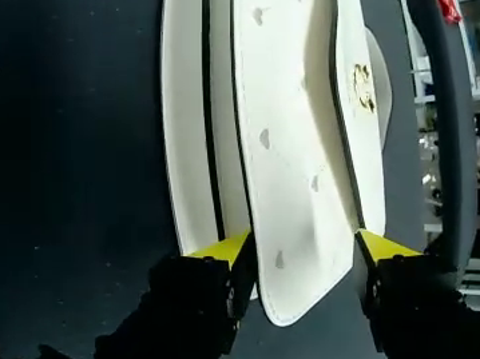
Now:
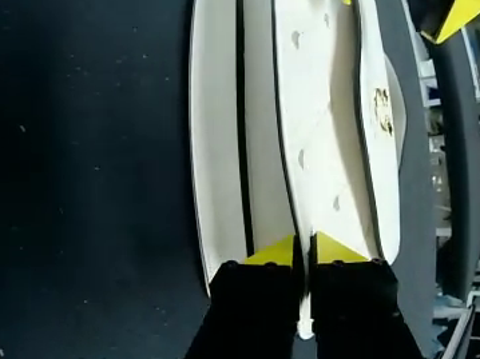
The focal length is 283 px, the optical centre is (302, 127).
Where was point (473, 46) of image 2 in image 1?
[472, 44]
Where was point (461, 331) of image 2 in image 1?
hidden
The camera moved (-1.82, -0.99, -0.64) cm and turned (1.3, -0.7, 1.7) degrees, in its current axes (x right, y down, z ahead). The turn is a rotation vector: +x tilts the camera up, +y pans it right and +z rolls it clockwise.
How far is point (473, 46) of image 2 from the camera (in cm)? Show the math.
Same point in image 1: (472, 44)
Lens distortion: too large to triangulate
Depth ≈ 249.1 cm
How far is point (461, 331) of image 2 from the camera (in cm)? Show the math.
Same point in image 1: hidden, so can't triangulate
Depth ≈ 102.8 cm
